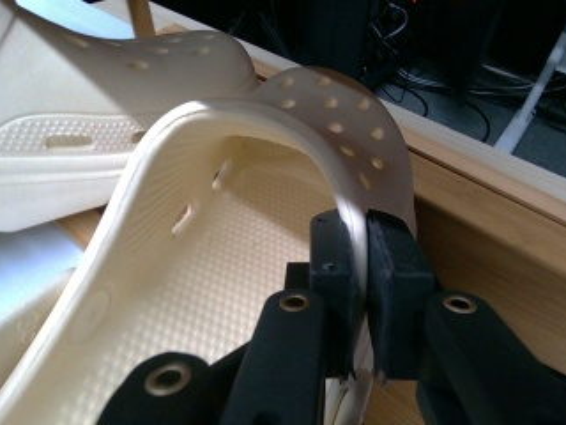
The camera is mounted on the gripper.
Distance from the spot at pixel <441, 92> to the spot at pixel <506, 255>? A rough figure will do. Say it as you would aloud.
Answer:
One hundred seventy-two centimetres.
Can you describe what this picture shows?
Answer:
A black two-fingered gripper is pinching the edge of a cream-colored clog, with more of the same kind of footwear around it on a wooden surface and cables in the background.
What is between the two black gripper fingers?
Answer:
The rim of a cream-colored clog is between the gripper fingers.
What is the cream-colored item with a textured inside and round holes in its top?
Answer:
A foam clog shoe
